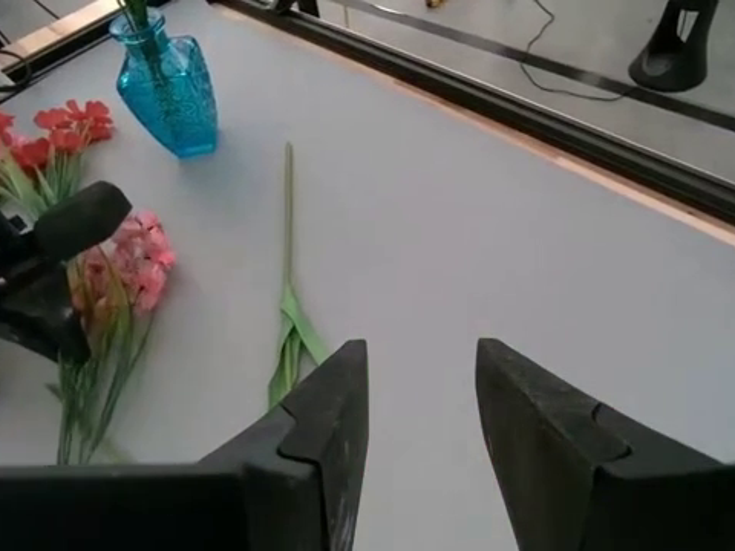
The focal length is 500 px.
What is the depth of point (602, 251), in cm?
37.7
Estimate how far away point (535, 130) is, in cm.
46.0
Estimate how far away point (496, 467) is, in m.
0.093
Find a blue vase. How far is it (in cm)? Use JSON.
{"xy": [163, 81], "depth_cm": 43.8}
